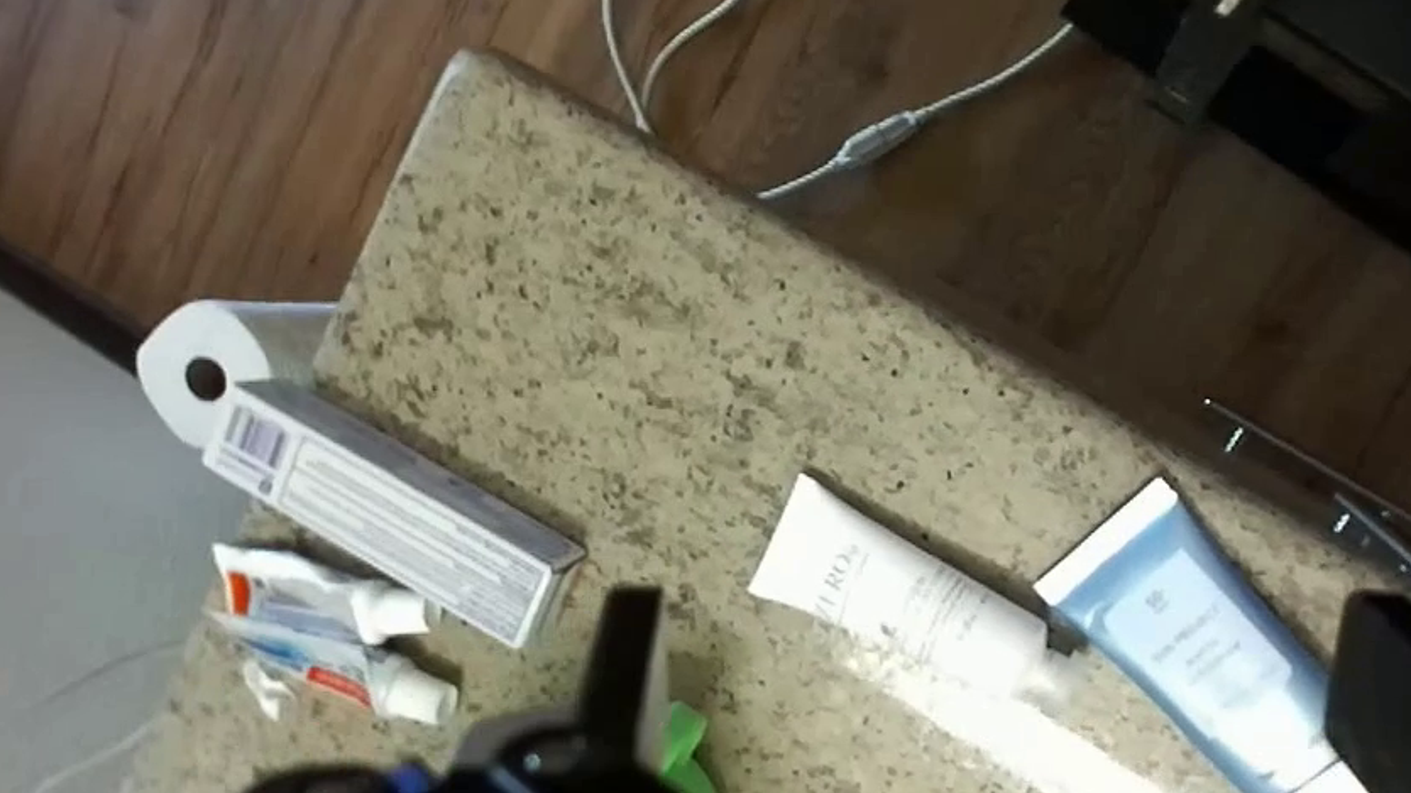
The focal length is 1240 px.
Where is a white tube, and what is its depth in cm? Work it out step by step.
Location: (905, 594)
Edge pixels: (774, 532), (1062, 662)
Apparent size = √((1062 - 774)² + (662 - 532)²) = 316 px
Physical size ≈ 10.4 cm
Distance = focal length · physical size / apparent size = 1240 · 10.4 / 316 = 40.8 cm
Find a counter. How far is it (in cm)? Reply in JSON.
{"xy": [567, 273], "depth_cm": 44.0}
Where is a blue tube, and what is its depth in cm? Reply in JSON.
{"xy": [1202, 651], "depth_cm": 38.2}
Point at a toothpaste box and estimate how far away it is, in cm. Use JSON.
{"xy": [398, 511], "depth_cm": 43.9}
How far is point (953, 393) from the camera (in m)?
0.408
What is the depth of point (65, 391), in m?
1.251
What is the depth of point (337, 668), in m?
0.473
